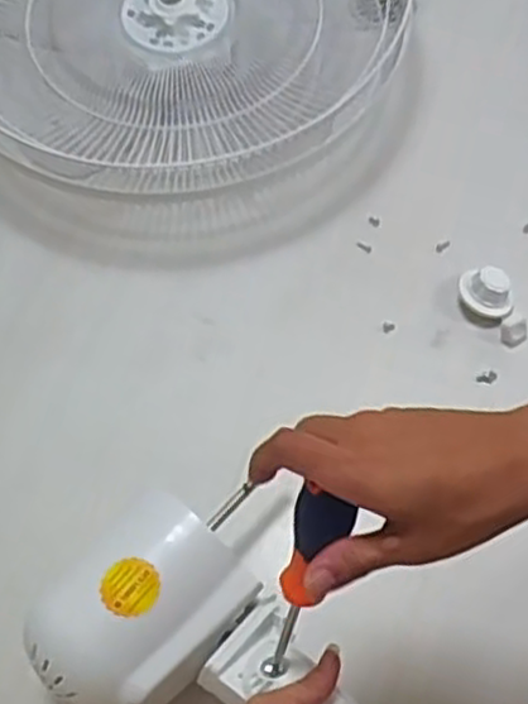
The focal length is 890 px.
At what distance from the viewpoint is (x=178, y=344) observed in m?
0.79

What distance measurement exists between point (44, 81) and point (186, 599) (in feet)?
1.61

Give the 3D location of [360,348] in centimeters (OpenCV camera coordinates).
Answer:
(8.4, -0.1, 77.3)

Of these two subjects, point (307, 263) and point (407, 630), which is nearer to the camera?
point (407, 630)

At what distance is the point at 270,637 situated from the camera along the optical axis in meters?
0.59

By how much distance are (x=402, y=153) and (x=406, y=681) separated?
0.49 metres

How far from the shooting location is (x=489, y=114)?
0.88m

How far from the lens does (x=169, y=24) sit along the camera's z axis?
2.882 ft

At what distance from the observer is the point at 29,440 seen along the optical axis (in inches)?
31.00

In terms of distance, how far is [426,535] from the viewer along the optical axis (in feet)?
1.38

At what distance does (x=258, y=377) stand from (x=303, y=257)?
0.12 m

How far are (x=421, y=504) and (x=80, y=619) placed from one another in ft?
0.90

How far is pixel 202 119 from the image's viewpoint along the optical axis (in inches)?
32.84

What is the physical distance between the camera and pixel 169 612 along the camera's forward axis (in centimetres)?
57.8

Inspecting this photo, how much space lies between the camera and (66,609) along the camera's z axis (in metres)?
0.58

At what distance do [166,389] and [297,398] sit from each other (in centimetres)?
11.5

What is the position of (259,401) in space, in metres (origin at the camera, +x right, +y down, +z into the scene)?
(-0.003, 0.045, 0.770)

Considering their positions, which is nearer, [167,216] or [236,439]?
[236,439]

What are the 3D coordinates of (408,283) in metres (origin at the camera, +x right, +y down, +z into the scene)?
(0.130, -0.058, 0.804)

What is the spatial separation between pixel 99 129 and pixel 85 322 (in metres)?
0.17

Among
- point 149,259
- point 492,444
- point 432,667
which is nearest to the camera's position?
point 492,444

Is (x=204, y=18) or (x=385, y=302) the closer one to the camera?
(x=385, y=302)

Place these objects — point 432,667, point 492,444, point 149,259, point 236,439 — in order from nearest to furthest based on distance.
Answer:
point 492,444, point 432,667, point 236,439, point 149,259
